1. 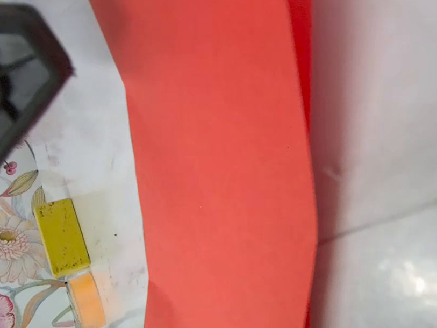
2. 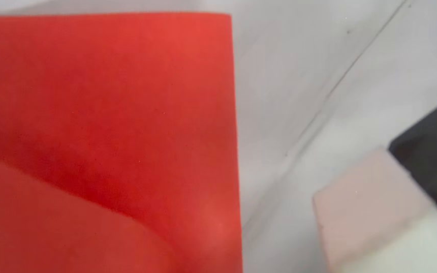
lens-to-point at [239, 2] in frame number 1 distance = 6.6 cm.
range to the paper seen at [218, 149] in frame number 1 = 8.5 cm.
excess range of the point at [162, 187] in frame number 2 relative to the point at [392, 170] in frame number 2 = 2.8 cm.
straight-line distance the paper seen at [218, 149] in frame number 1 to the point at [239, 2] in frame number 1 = 3.0 cm.
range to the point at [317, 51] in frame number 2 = 12.0 cm.
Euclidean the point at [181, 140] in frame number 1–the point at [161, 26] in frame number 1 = 2.6 cm.
